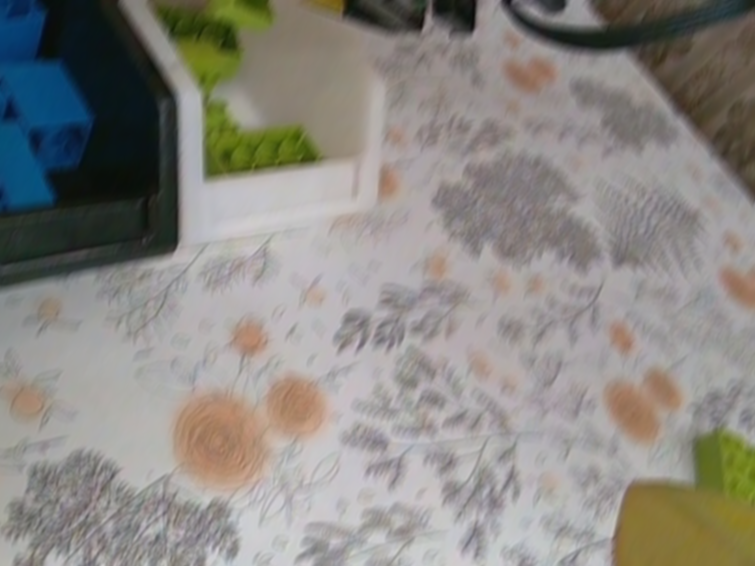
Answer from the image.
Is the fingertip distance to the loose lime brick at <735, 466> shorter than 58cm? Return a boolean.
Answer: True
